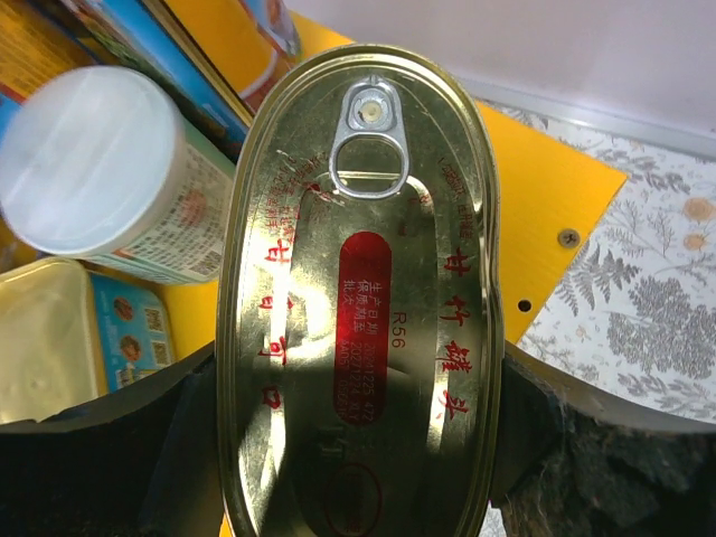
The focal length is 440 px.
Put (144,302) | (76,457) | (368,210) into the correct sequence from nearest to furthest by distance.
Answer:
(76,457), (368,210), (144,302)

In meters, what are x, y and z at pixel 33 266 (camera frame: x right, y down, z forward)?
(-0.121, -0.003, 0.159)

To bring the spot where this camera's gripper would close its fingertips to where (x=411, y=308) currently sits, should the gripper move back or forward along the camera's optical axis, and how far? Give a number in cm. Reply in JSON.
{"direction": "back", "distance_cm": 5.7}

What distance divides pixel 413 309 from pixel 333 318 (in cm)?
1.7

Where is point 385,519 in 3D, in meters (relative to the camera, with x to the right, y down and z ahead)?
(0.005, 0.050, 0.089)

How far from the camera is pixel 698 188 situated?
492 millimetres

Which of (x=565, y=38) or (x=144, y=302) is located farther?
(x=565, y=38)

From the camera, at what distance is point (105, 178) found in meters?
0.140

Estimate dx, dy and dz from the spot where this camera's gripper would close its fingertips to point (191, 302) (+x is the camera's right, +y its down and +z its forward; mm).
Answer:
(-78, -5, 52)

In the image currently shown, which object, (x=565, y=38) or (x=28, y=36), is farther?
(x=565, y=38)

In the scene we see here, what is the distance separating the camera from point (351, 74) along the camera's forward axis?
0.102 m

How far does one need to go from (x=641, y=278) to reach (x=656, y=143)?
16.5 centimetres

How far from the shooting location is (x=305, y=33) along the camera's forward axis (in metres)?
0.220

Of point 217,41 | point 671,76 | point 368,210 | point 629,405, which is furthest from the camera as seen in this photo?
point 671,76

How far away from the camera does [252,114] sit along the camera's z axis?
17.1cm

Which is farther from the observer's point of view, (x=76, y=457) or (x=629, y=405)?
(x=629, y=405)

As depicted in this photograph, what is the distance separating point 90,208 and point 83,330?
0.046m

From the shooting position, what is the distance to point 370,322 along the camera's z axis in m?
0.093

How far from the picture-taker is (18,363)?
151 millimetres

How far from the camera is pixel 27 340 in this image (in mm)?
152

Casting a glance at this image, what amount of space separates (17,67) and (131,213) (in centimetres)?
7.1

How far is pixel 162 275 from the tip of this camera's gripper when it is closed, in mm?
87

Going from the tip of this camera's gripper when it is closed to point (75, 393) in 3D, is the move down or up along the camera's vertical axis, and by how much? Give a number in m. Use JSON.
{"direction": "down", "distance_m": 0.022}

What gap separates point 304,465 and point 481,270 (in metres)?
0.055

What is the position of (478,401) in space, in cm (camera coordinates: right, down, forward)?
(2.4, 2.6, 9.0)

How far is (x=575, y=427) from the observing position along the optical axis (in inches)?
2.52

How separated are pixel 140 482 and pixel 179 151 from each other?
0.358 ft
